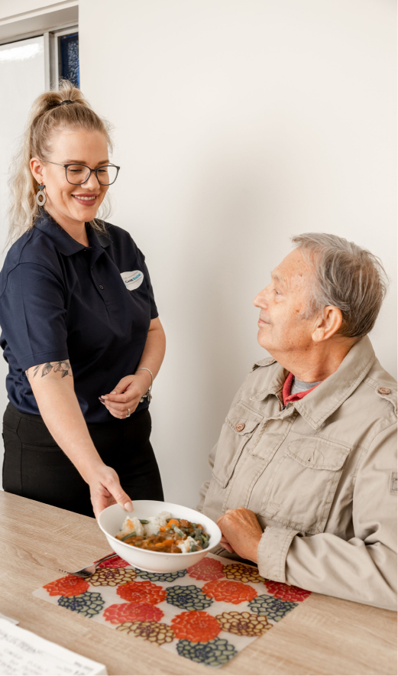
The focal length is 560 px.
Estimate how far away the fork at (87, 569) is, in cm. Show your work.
Endpoints: (62, 572), (116, 553)
Real size ≈ 12.7 cm
Size in pixels = √((116 - 62)² + (572 - 553)²) = 57 px
Depth = focal length × real size / size in pixels = 560 × 12.7 / 57 = 124.8 cm
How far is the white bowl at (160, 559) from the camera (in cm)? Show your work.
Endpoints: (97, 522), (221, 538)
Real size ≈ 26.8 cm
Size in pixels = √((221 - 97)² + (538 - 522)²) = 125 px
Depth = focal length × real size / size in pixels = 560 × 26.8 / 125 = 120.1 cm
